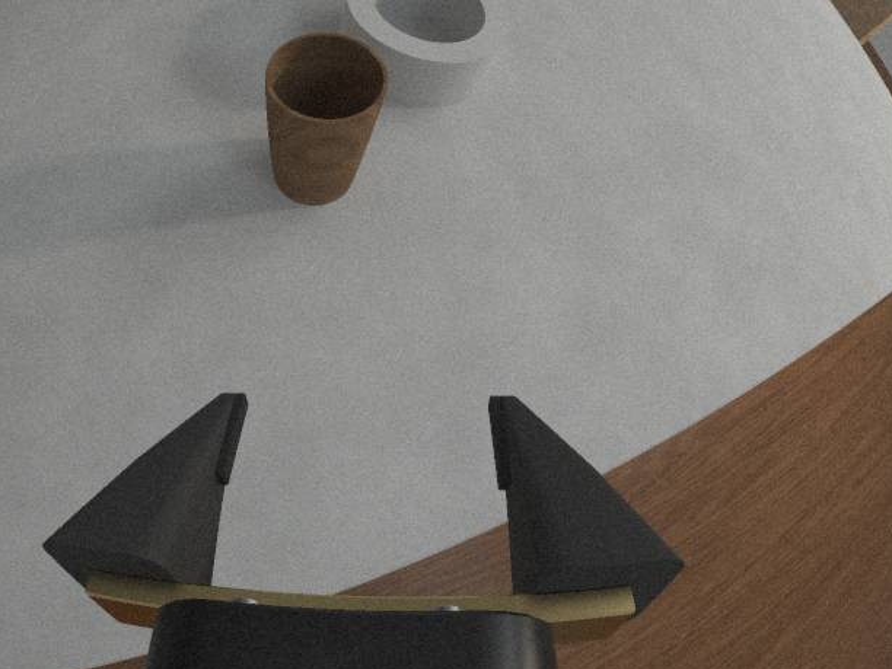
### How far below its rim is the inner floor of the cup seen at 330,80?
0.09 m

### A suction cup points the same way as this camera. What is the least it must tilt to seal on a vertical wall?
68°

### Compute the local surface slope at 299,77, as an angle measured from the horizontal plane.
88°

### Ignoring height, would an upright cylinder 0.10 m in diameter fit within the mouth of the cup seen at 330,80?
no

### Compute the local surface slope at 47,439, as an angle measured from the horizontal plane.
0°

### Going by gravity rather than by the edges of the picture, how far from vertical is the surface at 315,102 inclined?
3°

